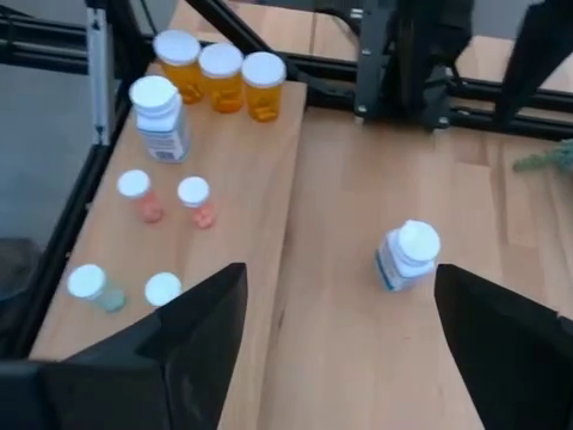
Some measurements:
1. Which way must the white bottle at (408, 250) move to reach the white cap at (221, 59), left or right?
left
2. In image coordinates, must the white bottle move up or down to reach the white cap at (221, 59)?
up
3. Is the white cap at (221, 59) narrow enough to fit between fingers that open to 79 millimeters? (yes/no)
Yes
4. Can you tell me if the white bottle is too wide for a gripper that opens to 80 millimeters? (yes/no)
No
